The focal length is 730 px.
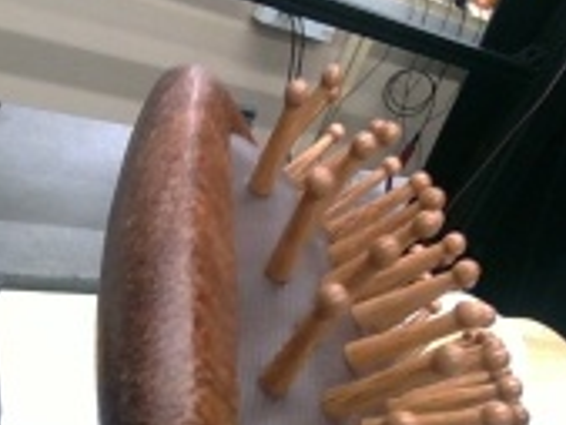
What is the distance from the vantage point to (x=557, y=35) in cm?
132.3

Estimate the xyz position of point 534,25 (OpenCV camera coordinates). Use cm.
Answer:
(44.7, -33.4, 133.7)

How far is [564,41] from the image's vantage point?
4.301ft

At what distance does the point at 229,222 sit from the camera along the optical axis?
8.2cm

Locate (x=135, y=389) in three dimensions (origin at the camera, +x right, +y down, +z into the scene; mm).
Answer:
(-13, 15, 62)

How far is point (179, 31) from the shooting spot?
4.428 ft

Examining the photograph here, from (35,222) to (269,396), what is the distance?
158.2cm

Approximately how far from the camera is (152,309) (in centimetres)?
6.7

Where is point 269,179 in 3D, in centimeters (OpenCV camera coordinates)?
(-0.2, -0.4, 8.2)

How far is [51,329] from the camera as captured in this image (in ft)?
1.156

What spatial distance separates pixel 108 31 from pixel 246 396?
130.8cm

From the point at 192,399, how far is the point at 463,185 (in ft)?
4.651

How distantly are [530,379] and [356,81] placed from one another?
3.781 ft

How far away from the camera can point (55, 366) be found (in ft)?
1.056

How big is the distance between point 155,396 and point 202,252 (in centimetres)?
1.7

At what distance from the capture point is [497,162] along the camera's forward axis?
1.365 meters

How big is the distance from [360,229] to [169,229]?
0.022 meters

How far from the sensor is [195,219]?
0.247 ft
